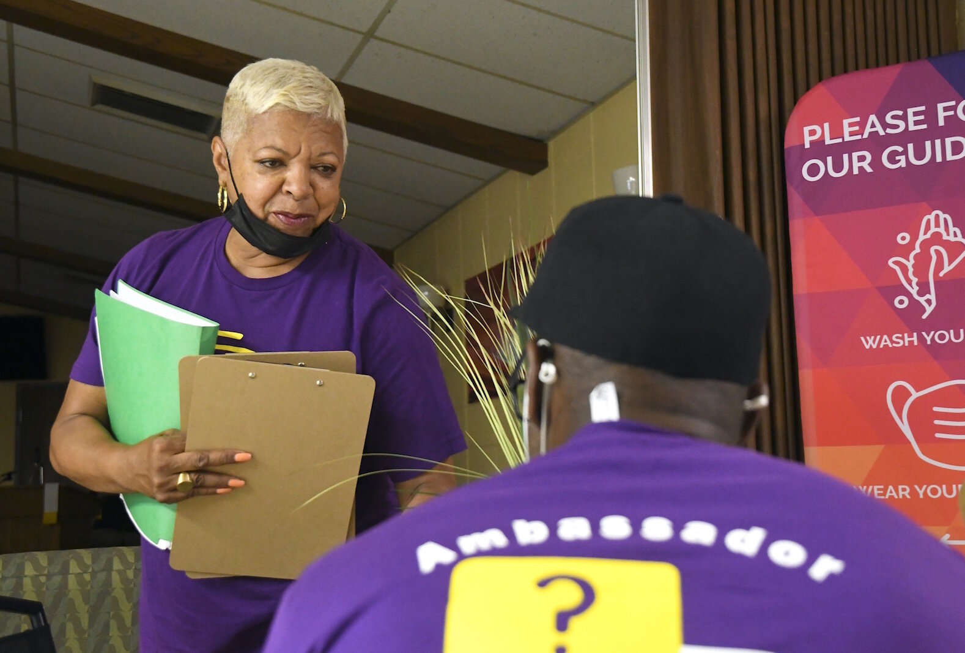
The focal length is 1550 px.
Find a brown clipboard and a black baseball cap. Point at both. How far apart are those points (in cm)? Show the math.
Brown clipboard: at (280, 467), depth: about 174.1 cm
Black baseball cap: at (654, 290), depth: about 121.5 cm
Gap in the image plane: about 40.7 cm
Depth gap = 174.1 - 121.5 = 52.6 cm
Total distance = sqrt(gap in the image plane^2 + depth gap^2) = sqrt(40.7^2 + 52.6^2) = 66.5 cm
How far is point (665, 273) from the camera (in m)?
1.215
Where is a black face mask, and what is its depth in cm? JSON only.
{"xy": [268, 232], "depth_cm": 188.0}
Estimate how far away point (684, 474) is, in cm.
116.6
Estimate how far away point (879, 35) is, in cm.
266.0
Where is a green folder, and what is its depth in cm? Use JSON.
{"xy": [147, 380], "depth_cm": 177.9}
